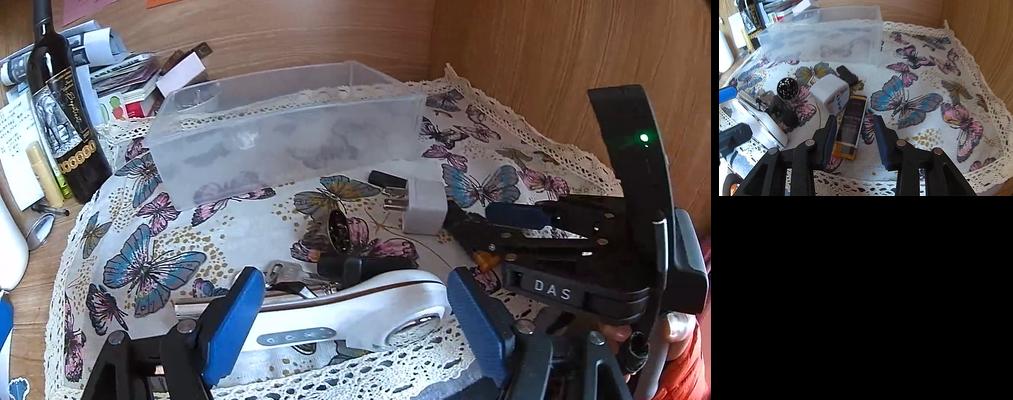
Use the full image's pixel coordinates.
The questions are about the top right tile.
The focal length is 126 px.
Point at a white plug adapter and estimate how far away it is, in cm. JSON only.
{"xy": [830, 94], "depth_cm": 12.5}
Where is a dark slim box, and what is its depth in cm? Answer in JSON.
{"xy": [851, 122], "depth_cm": 12.8}
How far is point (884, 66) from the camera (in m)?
0.21
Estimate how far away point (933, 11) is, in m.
0.30
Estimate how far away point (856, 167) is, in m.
0.10
